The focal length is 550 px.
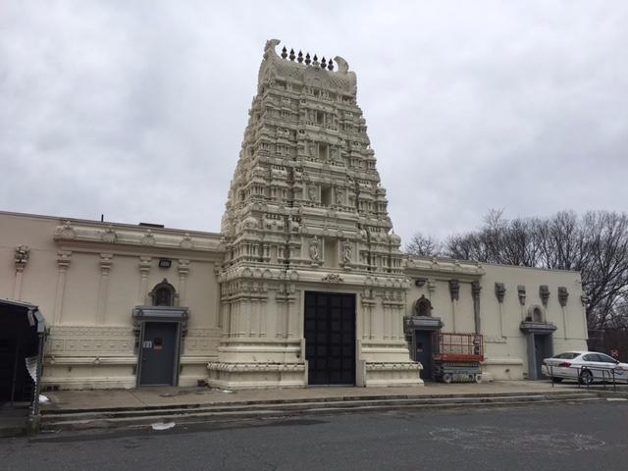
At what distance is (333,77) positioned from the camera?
80.4 ft

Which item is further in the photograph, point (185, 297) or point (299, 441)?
point (185, 297)

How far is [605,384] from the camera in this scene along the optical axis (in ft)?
78.4

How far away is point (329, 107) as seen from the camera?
23.9 m

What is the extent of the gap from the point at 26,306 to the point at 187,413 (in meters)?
4.56

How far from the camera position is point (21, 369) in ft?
52.7

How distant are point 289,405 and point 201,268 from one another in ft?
26.6

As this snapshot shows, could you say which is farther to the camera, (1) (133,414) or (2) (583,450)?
(1) (133,414)

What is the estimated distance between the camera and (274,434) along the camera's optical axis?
11.3 meters

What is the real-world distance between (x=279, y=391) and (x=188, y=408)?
15.1 feet

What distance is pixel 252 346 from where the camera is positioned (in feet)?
63.2

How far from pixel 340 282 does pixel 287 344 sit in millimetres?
3109

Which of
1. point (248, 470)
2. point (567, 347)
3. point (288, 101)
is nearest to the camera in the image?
point (248, 470)

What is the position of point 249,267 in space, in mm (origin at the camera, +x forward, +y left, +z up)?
(19672, 2304, -1143)

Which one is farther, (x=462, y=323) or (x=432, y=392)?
(x=462, y=323)

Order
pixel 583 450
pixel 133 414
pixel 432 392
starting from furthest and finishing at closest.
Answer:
pixel 432 392, pixel 133 414, pixel 583 450

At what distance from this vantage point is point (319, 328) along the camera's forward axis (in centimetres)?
2066

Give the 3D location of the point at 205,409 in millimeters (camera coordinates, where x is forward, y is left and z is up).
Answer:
(13922, 2750, -4418)

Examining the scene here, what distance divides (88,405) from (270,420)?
460 cm

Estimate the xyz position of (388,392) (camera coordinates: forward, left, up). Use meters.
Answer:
(18.20, -2.46, -5.19)

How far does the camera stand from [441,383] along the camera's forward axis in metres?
22.8

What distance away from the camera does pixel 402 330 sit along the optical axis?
72.4 ft

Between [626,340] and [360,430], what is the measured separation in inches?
1821
